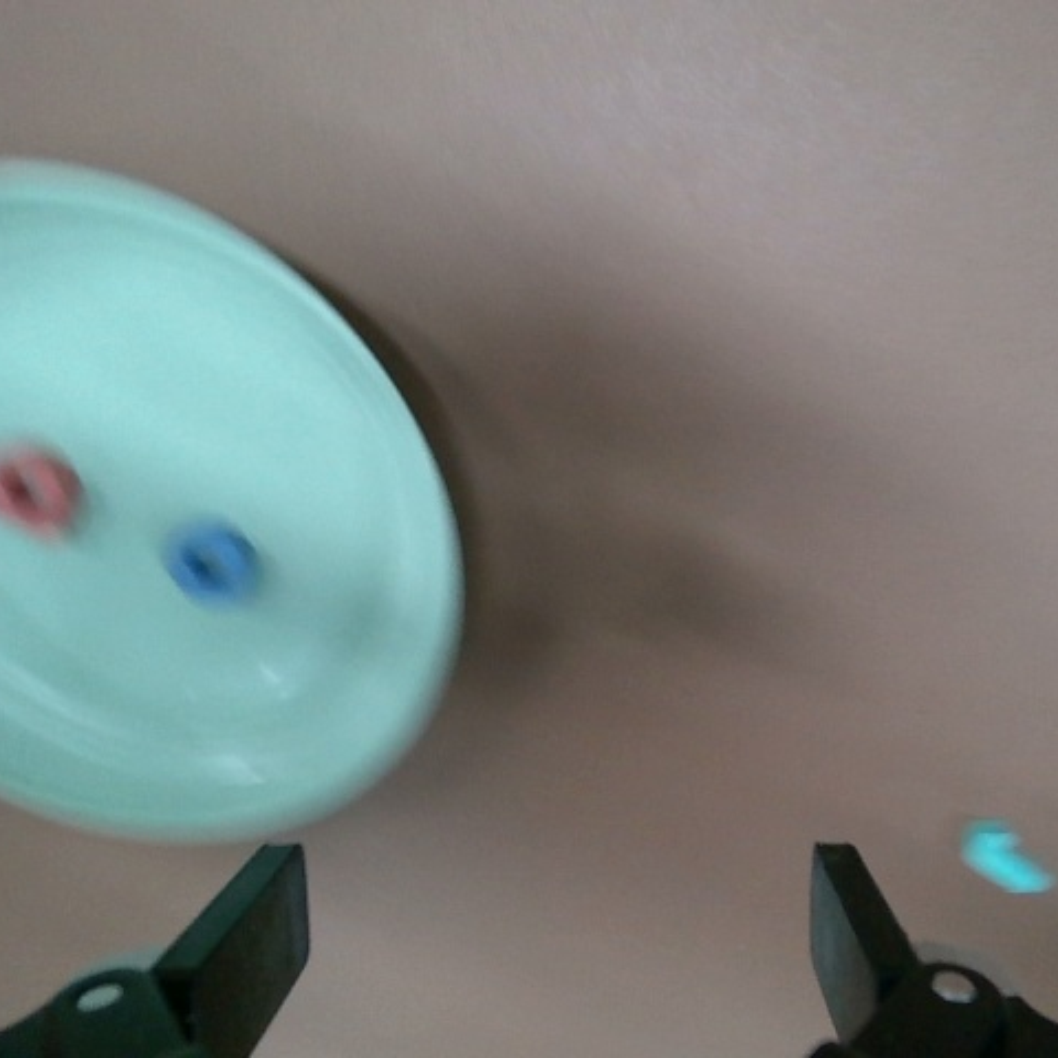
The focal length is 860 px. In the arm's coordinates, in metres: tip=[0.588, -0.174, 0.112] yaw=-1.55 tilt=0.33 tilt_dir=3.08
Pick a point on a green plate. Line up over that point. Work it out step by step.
Green plate: at (91, 320)
Where the gripper would land: (590, 582)
Offset right in the image ≈ -0.139 m
Offset up in the image ≈ 0.086 m
Image right, in the arm's axes = (cos(yaw), sin(yaw)) = (cos(-1.55), sin(-1.55)) = (0.021, -1.000)
Image up, in the arm's axes = (-sin(yaw), cos(yaw)) = (1.000, 0.021)
Move = offset right × image right + offset up × image up = -0.139 × (0.021, -1.000) + 0.086 × (1.000, 0.021) = (0.083, 0.141) m
Target = tip + move = (0.588, -0.174) + (0.083, 0.141) = (0.671, -0.033) m
Length of the move = √(0.083² + 0.141²) = 0.164 m
Already lined up (within 0.02 m)? 0.164 ≥ 0.02, so no
